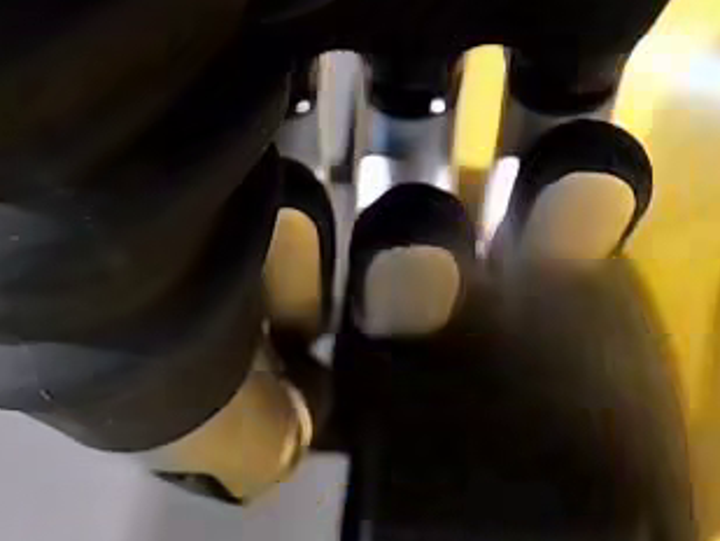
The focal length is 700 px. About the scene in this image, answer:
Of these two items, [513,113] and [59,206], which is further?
[513,113]

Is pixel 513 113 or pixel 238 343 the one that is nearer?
pixel 238 343

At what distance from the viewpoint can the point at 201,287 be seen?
0.079m

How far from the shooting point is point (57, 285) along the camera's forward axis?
0.063 m

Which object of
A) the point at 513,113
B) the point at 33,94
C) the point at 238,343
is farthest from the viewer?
the point at 513,113

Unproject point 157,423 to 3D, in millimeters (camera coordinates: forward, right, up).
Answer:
(90, -27, -20)

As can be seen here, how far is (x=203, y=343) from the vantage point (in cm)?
8.3

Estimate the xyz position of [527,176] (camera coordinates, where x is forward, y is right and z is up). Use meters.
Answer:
(0.136, 0.031, 0.017)

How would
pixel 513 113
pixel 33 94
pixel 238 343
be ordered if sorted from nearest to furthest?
pixel 33 94 < pixel 238 343 < pixel 513 113

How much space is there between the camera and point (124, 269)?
6.5 cm

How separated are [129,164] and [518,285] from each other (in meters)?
0.102

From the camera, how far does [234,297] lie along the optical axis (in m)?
0.085

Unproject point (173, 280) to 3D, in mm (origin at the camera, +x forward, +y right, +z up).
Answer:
(74, -20, -1)

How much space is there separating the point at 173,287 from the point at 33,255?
0.058 ft

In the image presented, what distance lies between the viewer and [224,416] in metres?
0.109

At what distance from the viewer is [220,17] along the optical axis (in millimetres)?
70

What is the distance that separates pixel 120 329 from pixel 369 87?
93 mm

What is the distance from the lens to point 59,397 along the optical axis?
0.076 m

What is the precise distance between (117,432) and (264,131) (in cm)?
4.3

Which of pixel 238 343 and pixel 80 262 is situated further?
pixel 238 343

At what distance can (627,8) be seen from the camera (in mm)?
110

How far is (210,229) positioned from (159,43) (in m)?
0.022
